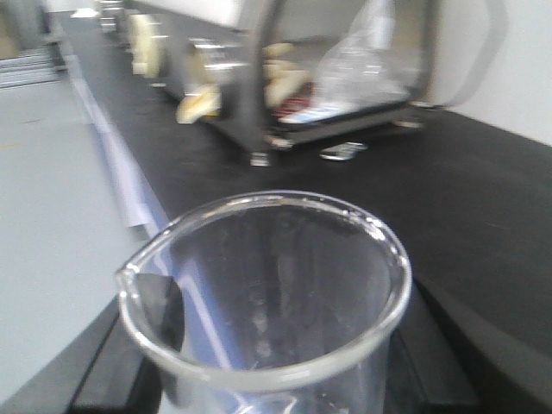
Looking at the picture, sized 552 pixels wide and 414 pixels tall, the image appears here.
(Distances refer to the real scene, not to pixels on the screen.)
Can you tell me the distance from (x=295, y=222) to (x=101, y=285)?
1686mm

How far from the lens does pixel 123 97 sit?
116.4 cm

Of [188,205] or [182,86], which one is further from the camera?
[182,86]

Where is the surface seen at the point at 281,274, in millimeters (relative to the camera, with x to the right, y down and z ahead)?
(2, 25, 126)

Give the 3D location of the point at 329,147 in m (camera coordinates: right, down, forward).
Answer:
(0.103, -0.084, 0.809)

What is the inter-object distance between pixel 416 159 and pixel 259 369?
28.02 inches

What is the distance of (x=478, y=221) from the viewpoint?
598mm

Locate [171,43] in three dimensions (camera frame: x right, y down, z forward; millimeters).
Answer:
(-228, -325, 936)

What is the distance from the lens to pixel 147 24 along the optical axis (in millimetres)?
1006

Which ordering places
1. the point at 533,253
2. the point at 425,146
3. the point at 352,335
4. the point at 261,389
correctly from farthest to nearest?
the point at 425,146, the point at 533,253, the point at 352,335, the point at 261,389

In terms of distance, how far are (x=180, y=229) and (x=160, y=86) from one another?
1159mm

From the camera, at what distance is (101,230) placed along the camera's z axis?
6.442 feet

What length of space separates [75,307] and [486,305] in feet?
4.80

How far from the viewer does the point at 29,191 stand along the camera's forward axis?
2.30 m

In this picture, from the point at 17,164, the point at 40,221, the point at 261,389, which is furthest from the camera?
the point at 17,164

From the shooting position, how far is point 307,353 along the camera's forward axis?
0.12m

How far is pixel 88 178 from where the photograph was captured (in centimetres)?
243.5

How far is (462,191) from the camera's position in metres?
0.67

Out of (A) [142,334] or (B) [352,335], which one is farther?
(B) [352,335]

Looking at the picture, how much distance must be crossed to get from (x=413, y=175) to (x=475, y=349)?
67.4cm

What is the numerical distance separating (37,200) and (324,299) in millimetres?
2441

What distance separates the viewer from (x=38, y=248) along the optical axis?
1.85 meters

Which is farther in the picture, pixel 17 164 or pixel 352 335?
pixel 17 164
